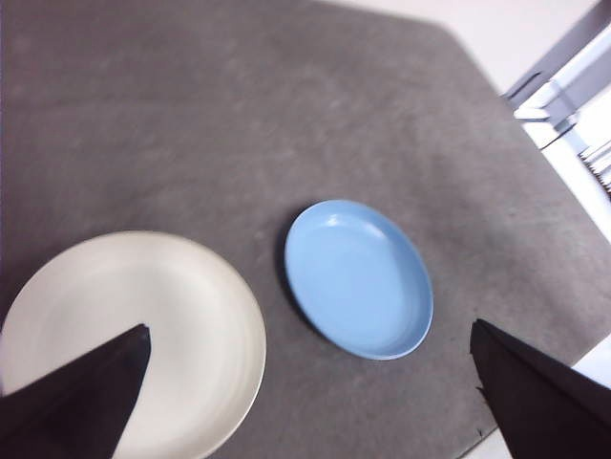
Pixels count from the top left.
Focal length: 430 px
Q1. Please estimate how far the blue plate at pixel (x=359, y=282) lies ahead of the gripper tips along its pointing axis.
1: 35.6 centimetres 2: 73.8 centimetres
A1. 1

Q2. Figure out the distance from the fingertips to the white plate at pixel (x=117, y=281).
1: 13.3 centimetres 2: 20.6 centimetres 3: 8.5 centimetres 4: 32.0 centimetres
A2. 4

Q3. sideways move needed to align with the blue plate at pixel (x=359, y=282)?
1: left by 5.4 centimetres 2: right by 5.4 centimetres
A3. 2

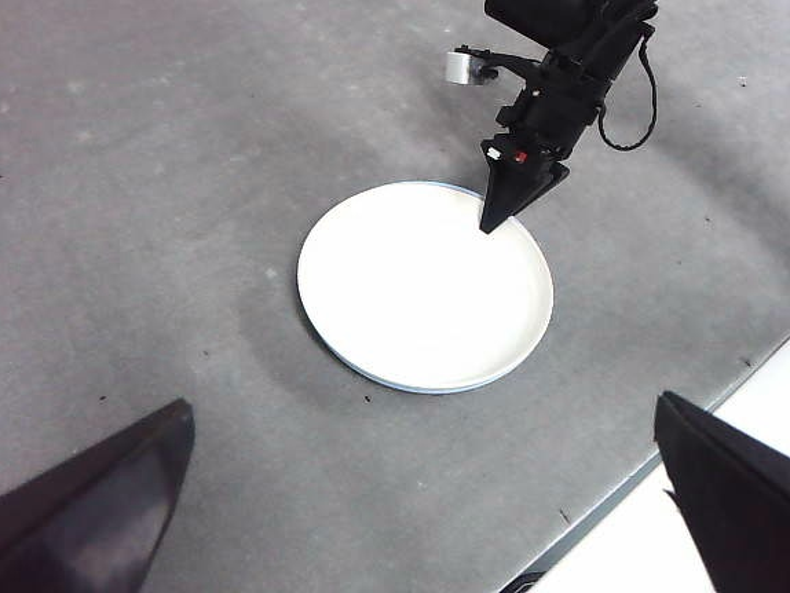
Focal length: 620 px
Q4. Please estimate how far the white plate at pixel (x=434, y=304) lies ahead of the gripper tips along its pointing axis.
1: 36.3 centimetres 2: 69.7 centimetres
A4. 1

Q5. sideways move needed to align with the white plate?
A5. right by 0.4 centimetres

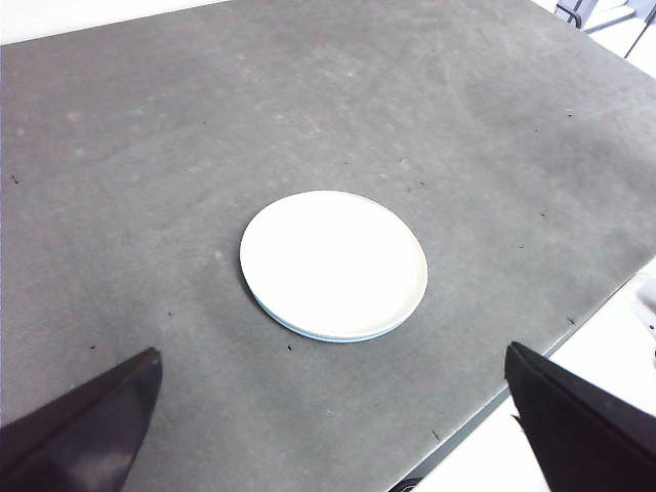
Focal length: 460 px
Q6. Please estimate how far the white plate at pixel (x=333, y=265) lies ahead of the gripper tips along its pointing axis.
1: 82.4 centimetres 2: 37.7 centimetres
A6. 2

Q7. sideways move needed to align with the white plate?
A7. left by 0.4 centimetres

